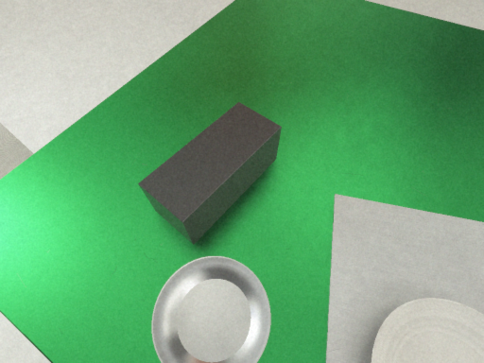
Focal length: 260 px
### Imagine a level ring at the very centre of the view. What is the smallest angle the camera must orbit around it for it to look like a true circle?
32 deg

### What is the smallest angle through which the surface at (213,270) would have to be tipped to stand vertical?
49 deg

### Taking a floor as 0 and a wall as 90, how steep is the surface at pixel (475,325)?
33 deg

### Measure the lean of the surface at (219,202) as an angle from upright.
0 deg

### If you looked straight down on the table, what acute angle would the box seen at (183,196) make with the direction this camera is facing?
41 deg

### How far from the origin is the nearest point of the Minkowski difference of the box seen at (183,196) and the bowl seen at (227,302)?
0.03 metres

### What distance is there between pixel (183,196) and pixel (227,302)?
0.13 metres

